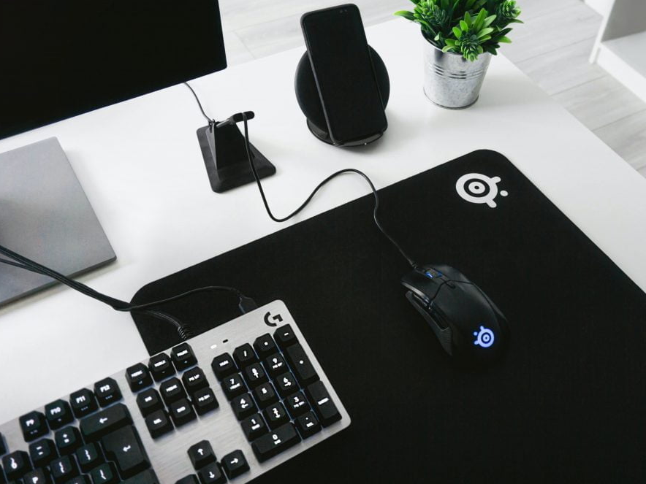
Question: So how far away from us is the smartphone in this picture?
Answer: 96.9 cm

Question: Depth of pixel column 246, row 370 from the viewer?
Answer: 79.9 cm

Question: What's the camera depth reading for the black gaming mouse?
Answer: 82.7 cm

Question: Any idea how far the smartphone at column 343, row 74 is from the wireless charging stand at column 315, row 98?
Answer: 4.1 cm

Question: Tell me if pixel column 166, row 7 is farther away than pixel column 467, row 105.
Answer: No

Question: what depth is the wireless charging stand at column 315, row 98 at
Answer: 98.5 cm

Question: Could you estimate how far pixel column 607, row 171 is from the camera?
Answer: 97.0 cm

